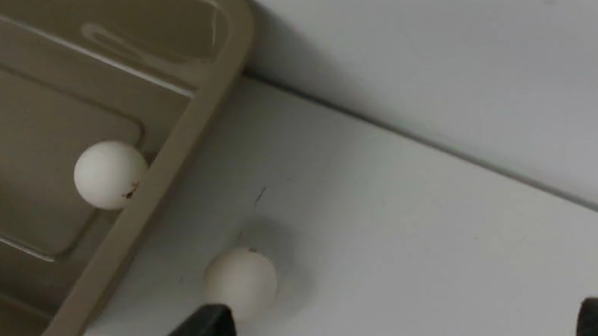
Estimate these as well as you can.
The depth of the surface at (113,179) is 15.6 inches.
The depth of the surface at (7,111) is 17.8 inches.
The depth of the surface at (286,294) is 15.5 inches.
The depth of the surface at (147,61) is 18.1 inches.
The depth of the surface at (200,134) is 13.3 inches.
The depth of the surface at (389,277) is 15.4 inches.
